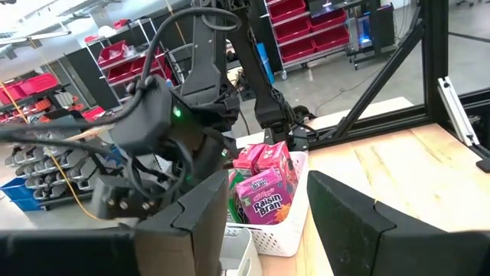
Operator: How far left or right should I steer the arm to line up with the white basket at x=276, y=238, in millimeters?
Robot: 35 mm to the right
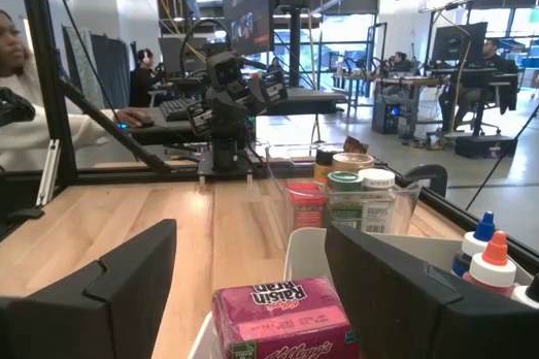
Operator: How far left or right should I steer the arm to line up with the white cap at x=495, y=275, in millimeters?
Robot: 192 mm to the right
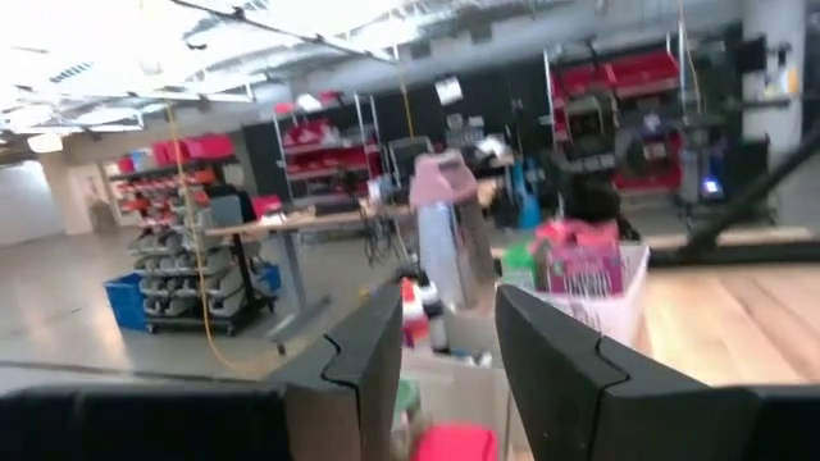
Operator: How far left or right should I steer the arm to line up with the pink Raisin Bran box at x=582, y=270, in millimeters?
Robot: 171 mm to the right
